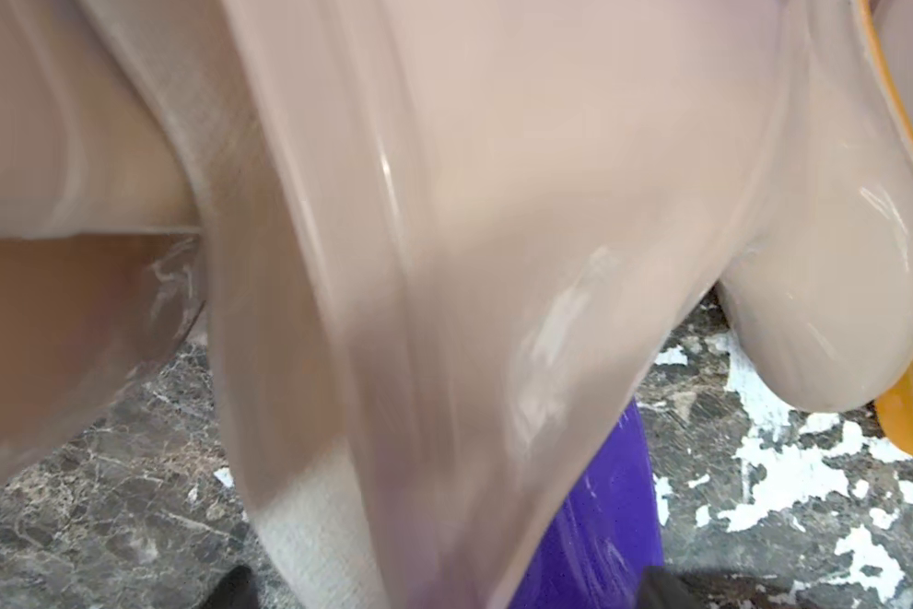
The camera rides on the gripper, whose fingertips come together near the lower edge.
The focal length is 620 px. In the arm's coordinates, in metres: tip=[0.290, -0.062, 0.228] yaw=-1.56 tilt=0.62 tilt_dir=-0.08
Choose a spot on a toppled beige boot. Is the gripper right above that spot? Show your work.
Toppled beige boot: pixel (497, 54)
Spot straight below the gripper: (415, 421)
Gap right in the picture ≈ 0.007 m
Gap up in the picture ≈ 0.075 m
Picture right, in the arm's axes = (cos(yaw), sin(yaw)) = (cos(-1.56), sin(-1.56)) = (0.011, -1.000)
Picture up, in the arm's axes = (-sin(yaw), cos(yaw)) = (1.000, 0.011)
Move = gap right × picture right + gap up × picture up = 0.007 × (0.011, -1.000) + 0.075 × (1.000, 0.011) = (0.075, -0.006) m
New position = tip + move = (0.290, -0.062) + (0.075, -0.006) = (0.365, -0.068) m
Distance to move = √(0.075² + (-0.006)²) = 0.075 m
Lined up (within 0.02 m)? 0.075 ≥ 0.02, so no
